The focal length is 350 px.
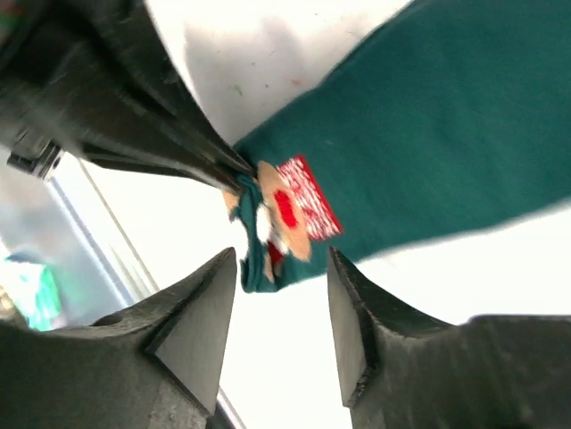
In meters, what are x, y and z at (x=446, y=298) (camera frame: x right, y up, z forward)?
(0.071, -0.040, 0.162)

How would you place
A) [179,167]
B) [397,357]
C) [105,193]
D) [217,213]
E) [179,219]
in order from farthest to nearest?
[105,193]
[179,219]
[217,213]
[179,167]
[397,357]

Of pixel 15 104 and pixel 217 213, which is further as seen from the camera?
pixel 217 213

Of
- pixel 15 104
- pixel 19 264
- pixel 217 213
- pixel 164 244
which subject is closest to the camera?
pixel 15 104

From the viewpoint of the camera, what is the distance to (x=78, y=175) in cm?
34.7

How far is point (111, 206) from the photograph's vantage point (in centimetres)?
33.5

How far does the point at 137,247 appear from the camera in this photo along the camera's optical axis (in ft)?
1.105

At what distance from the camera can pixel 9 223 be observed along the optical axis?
582 mm

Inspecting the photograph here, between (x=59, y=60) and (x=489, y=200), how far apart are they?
147 mm

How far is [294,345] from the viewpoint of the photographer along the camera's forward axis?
0.247 metres

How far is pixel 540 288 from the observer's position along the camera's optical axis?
13.6 cm

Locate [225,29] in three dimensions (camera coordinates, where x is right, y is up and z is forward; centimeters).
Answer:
(-3.5, 9.4, 17.9)

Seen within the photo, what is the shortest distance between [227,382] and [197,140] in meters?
0.264

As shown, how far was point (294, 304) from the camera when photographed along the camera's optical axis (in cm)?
23.0

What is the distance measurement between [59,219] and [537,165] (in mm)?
481

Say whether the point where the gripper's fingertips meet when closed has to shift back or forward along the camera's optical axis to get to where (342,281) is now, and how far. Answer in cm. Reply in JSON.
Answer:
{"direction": "back", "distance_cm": 4.3}

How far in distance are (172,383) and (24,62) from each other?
9.0 cm

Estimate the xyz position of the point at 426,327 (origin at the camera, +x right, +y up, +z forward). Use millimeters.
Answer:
(26, -22, 67)

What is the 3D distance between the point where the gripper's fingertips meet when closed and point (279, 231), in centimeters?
4.4

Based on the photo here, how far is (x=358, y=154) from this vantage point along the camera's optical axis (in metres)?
0.150

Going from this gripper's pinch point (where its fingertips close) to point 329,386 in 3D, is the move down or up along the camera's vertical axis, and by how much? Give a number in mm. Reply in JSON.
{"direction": "down", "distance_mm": 101}

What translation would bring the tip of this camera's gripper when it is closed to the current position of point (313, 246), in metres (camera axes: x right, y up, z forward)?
(0.016, 0.001, 0.032)

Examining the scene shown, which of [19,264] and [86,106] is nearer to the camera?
[86,106]

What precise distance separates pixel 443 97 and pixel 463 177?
3.0 cm

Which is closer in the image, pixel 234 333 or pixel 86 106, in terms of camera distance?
pixel 86 106

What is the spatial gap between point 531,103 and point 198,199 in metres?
0.200

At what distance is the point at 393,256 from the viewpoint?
0.560 ft
